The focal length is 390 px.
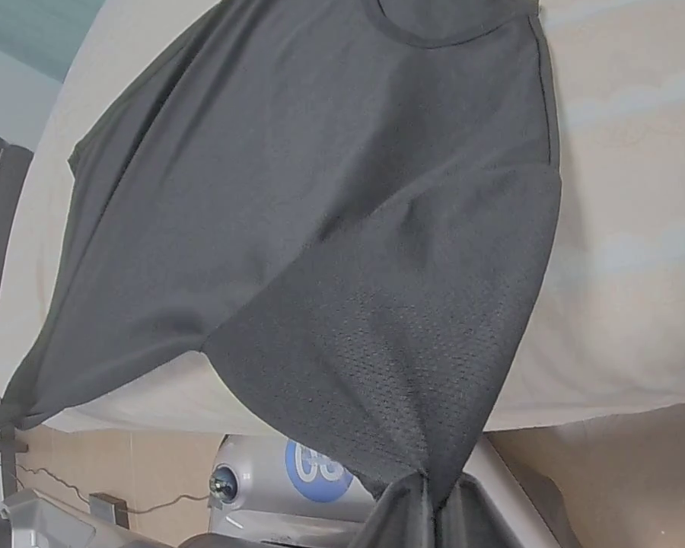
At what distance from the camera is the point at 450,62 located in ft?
0.700

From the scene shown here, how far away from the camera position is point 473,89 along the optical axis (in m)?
0.200

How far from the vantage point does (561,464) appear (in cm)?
46.6

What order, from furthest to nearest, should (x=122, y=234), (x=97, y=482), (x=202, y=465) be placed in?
(x=97, y=482) > (x=202, y=465) > (x=122, y=234)

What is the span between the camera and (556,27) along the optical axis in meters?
0.184

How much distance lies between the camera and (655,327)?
0.132 m

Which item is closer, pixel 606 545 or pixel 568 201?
pixel 568 201

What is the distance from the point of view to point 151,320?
0.313 metres

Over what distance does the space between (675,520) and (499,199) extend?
559mm

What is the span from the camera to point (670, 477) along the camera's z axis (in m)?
0.375

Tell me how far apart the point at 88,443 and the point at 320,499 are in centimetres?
128.6

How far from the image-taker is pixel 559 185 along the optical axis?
0.500 feet

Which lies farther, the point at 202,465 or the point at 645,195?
the point at 202,465

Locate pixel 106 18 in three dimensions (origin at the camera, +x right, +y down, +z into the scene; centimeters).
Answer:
(-65.3, -65.7, 87.9)

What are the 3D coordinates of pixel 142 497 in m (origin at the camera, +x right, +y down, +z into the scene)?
(-0.597, 0.628, 1.014)

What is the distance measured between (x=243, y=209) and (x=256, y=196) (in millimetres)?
14

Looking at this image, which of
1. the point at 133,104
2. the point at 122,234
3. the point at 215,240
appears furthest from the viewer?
the point at 133,104

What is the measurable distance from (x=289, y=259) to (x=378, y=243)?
0.206 ft

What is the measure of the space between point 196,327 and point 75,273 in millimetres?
274

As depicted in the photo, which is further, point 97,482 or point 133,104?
point 97,482

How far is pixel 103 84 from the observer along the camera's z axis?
0.630m

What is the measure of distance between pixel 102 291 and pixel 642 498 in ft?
2.303

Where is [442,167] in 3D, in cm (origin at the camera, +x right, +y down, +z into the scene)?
(5.1, -5.6, 19.8)
